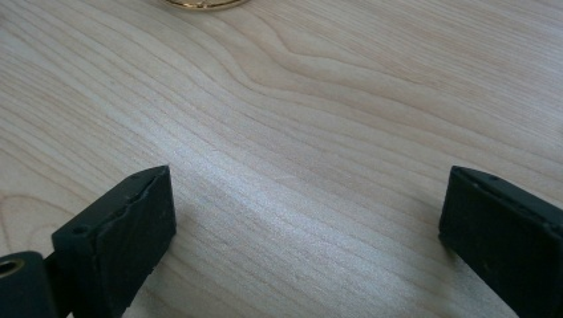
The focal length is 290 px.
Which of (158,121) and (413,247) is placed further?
(158,121)

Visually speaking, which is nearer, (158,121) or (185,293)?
(185,293)

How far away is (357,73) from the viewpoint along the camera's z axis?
5.09 inches

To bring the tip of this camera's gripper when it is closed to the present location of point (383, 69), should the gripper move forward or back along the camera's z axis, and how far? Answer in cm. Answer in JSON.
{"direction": "forward", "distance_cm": 1.8}

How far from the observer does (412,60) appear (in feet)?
0.436

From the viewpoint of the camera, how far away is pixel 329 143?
11.3 centimetres

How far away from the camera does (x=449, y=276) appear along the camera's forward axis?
9.0 cm

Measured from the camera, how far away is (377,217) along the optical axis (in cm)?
9.9

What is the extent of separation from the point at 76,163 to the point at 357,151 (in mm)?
109

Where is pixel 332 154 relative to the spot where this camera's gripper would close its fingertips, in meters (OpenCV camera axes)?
(0.011, -0.008, -0.002)

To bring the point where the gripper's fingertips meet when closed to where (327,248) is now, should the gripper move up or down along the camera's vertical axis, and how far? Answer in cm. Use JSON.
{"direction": "down", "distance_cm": 2.3}

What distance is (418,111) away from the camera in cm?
11.9

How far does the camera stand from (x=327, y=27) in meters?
0.144

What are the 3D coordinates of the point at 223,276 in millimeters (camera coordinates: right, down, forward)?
(-18, 37, 91)

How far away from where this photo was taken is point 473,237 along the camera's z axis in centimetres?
7.3

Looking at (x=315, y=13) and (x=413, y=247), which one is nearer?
(x=413, y=247)

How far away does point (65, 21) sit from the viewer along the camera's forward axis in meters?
0.150

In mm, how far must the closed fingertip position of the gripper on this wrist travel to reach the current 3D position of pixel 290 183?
9

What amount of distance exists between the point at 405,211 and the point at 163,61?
0.401 feet

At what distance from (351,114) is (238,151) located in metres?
0.048

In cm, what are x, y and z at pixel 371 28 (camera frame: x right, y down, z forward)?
(4.5, -6.5, 14.3)

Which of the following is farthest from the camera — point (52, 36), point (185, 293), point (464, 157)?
point (52, 36)

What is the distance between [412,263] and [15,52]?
0.198 meters

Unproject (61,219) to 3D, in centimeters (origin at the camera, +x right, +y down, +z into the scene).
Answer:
(-7.7, 2.1, 10.0)

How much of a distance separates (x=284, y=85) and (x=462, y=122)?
0.246 feet

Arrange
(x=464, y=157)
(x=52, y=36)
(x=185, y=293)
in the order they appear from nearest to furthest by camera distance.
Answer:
(x=185, y=293)
(x=464, y=157)
(x=52, y=36)

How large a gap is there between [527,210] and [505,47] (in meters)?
0.113
